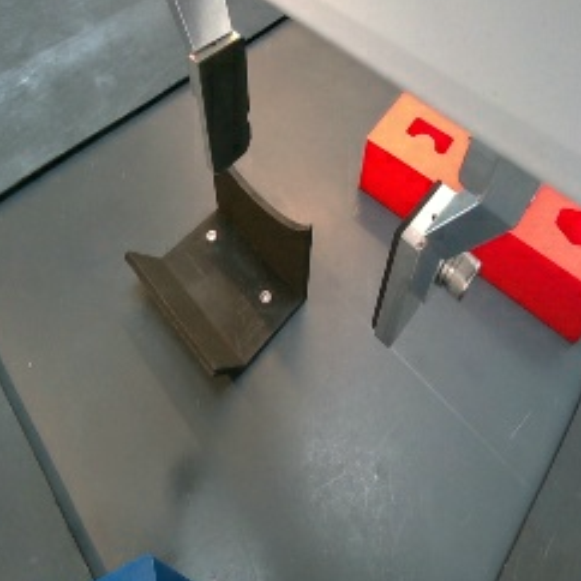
From where the picture was taken, the thick bright-red square board at (418, 154) is about 362 mm away.
From where the picture was taken, the spot at (572, 274) is about 304 mm away.
From where the picture was taken, the spot at (25, 406) is about 295 mm away.
From where the picture was taken, the dark grey notched block at (229, 284) is about 343 mm away.
